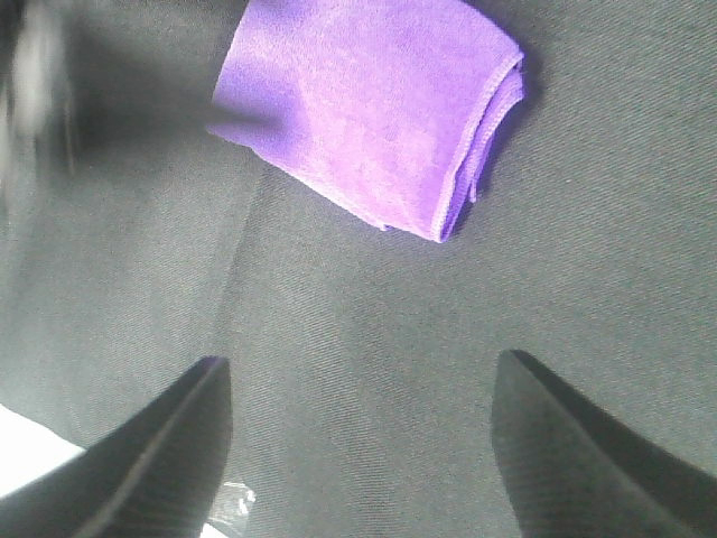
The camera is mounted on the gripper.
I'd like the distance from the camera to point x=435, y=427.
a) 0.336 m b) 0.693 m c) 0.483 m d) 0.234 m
a)
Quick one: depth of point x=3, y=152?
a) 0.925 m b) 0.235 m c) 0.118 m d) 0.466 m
d)
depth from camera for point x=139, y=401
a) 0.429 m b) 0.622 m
a)
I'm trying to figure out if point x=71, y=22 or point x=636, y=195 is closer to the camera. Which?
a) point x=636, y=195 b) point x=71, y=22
a)
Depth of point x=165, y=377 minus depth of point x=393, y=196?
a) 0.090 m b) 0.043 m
a)
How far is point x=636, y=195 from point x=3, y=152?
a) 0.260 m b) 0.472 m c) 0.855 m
b)
